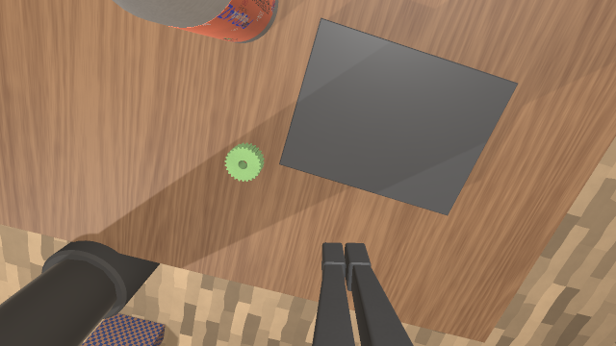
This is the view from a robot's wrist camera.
Operator: How far back from the lens is the gear at (242, 166), in centimeters? Number only.
Robot: 26.2
Operator: Distance of the box at (391, 117) from the lens, in centimeters? Number only.
Robot: 21.9
Operator: Between the box at (391, 117) and the gear at (242, 166), how far is it, in centimeters? Number only.
Robot: 13.2
Operator: Which sits in front relative to the camera, the point at (290, 340) or the point at (431, 45)?
Robot: point at (431, 45)
Operator: What distance is the point at (304, 30) from the camera at, in centimeters? Number only.
Robot: 23.2
Operator: depth from camera for the point at (425, 15)
Report lengths in centimeters. Number only.
Robot: 22.4
